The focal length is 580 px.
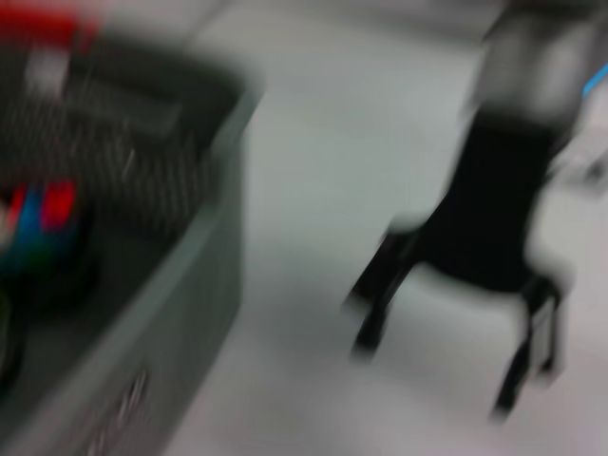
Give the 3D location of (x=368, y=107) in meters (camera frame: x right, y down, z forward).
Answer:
(0.082, -0.145, 0.676)

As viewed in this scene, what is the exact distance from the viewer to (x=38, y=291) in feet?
1.380

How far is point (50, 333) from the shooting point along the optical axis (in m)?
0.419

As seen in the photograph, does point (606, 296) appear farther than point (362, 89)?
No

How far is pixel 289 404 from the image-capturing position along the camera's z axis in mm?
394

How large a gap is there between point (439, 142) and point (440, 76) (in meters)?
0.151

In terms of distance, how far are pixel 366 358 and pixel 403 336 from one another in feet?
0.120

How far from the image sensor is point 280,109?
663mm

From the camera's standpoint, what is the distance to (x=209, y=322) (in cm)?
36.2

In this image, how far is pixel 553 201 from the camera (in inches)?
22.43

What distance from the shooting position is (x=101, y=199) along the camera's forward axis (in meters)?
0.430

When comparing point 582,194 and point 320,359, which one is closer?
point 320,359

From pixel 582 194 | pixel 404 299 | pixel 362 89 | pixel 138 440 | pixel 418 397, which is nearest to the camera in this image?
pixel 138 440

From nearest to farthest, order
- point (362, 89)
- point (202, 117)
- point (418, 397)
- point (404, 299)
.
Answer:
point (202, 117)
point (418, 397)
point (404, 299)
point (362, 89)

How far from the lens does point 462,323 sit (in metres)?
0.454

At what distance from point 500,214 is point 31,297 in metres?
0.325

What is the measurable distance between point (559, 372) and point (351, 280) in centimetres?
16.7

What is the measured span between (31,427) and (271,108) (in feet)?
1.642

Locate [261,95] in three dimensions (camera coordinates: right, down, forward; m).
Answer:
(-0.042, -0.160, 0.682)

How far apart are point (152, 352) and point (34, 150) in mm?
207

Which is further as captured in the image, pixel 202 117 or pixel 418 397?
pixel 418 397

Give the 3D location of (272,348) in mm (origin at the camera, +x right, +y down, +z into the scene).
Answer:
(-19, 86, 425)

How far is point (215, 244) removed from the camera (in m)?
0.324
